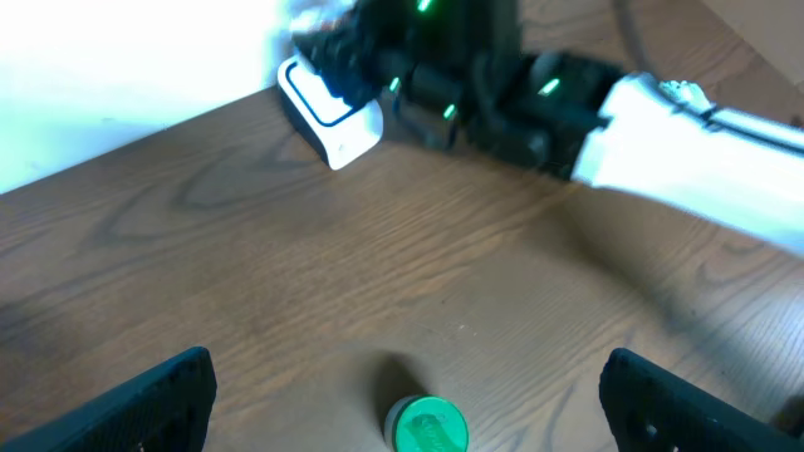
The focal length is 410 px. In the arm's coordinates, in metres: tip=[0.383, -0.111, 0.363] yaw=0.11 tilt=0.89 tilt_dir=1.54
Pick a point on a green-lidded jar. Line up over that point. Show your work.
Green-lidded jar: pixel (425, 421)
Spot straight below the gripper: (345, 399)
Gap right in the picture ≈ 0.067 m
Gap up in the picture ≈ -0.020 m
Picture right, in the arm's axes = (cos(yaw), sin(yaw)) = (cos(0.11), sin(0.11)) = (0.994, 0.110)
Picture up, in the arm's axes = (-sin(yaw), cos(yaw)) = (-0.110, 0.994)
Move = gap right · picture right + gap up · picture up = 0.067 · (0.994, 0.110) + (-0.020) · (-0.110, 0.994) = (0.069, -0.013) m
New position = tip + move = (0.383, -0.111) + (0.069, -0.013) = (0.452, -0.124) m
Length of the move = √(0.069² + (-0.013)²) = 0.070 m
Lined up to begin with (within 0.02 m)? 0.070 ≥ 0.02, so no
